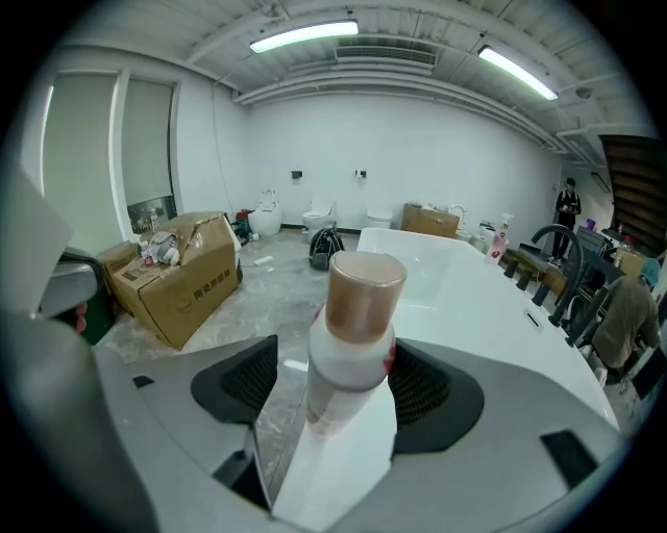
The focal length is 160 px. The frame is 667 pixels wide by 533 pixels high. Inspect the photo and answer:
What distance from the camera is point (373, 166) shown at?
220.8 cm

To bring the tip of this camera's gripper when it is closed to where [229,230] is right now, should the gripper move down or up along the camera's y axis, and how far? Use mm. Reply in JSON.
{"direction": "up", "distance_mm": 297}

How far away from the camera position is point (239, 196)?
250.8cm

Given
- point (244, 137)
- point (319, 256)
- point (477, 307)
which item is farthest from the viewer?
point (244, 137)

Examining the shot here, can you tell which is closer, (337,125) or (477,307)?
(477,307)

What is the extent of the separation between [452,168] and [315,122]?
2.33 m

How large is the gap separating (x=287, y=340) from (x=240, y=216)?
7.889ft

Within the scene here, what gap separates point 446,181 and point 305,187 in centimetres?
234.9

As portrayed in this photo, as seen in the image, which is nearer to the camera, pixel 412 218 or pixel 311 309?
pixel 311 309

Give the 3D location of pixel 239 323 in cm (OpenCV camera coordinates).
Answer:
(-64.1, 41.1, 93.7)

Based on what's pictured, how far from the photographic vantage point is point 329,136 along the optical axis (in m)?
2.12

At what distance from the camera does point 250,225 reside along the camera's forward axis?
2.37 meters

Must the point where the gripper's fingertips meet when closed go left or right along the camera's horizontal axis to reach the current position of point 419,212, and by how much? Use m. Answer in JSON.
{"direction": "right", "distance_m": 1.078}

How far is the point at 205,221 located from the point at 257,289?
2.223ft

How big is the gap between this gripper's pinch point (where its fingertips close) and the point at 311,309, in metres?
1.05

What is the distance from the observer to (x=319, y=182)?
8.165ft

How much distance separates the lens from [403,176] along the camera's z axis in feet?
7.12

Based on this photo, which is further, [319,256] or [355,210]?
[355,210]

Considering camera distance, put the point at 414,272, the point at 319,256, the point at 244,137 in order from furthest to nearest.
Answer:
the point at 244,137
the point at 319,256
the point at 414,272

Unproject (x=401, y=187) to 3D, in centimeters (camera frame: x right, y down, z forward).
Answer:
(108.6, -119.9, 225.4)

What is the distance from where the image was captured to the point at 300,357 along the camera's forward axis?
777mm

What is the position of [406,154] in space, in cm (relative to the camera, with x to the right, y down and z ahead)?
(113.2, -167.6, 201.6)

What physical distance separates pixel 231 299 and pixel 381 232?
124.2cm

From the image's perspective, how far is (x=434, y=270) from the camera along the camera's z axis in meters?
0.95

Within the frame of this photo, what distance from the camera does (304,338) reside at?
0.89 meters

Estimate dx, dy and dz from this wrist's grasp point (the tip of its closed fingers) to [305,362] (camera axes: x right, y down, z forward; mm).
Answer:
(-141, 482, 645)

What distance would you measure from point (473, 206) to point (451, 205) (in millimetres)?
509
